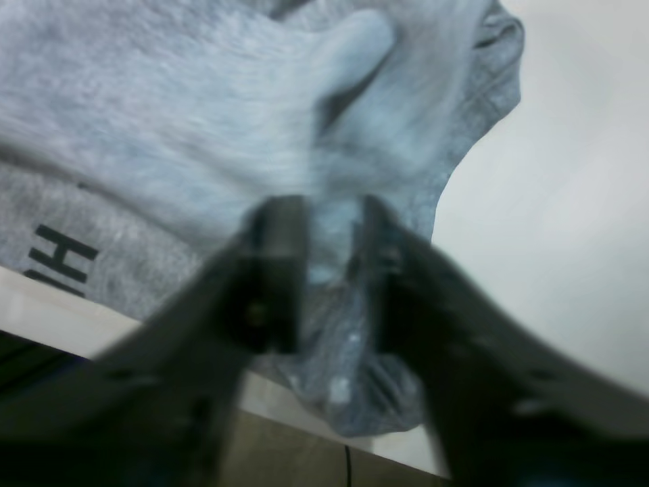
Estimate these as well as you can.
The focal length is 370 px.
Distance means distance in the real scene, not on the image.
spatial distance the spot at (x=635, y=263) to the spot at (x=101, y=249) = 0.260 meters
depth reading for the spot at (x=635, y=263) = 0.181 meters
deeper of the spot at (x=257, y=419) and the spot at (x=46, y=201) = The spot at (x=257, y=419)
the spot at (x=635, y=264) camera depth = 0.181 meters
